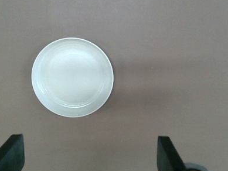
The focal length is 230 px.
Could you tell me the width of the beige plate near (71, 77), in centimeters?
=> It measures about 20.0 cm.
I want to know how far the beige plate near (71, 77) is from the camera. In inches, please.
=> The camera is 22.4 in from the beige plate near (71, 77).
